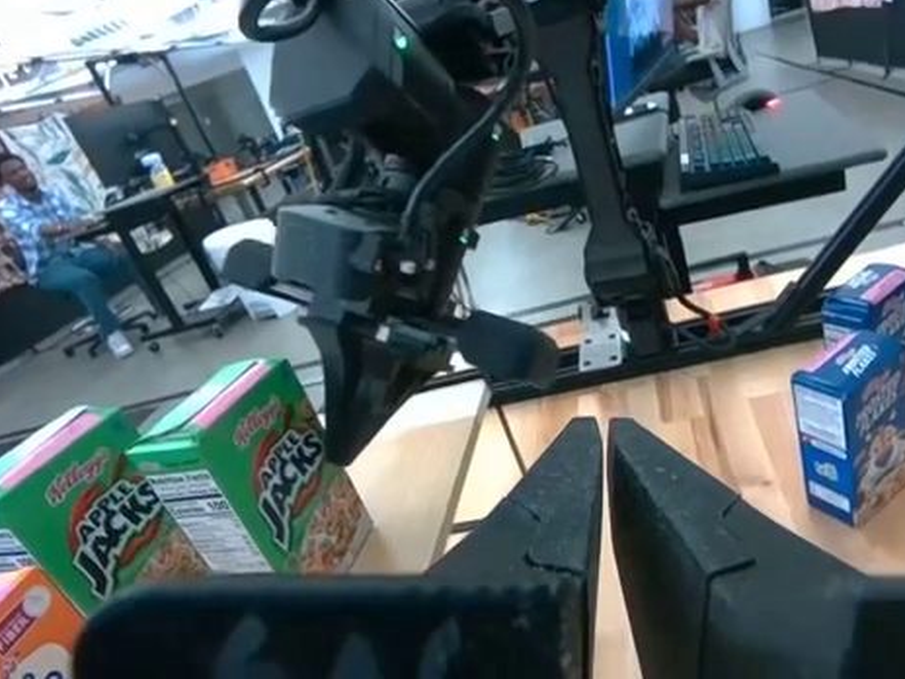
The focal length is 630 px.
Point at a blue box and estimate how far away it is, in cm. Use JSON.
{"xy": [849, 389], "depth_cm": 40.6}
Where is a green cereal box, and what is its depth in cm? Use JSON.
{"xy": [264, 504], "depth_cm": 30.2}
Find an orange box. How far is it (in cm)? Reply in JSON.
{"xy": [0, 623], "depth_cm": 20.2}
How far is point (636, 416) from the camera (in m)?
0.652
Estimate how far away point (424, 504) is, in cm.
38.2
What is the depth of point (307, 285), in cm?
28.0
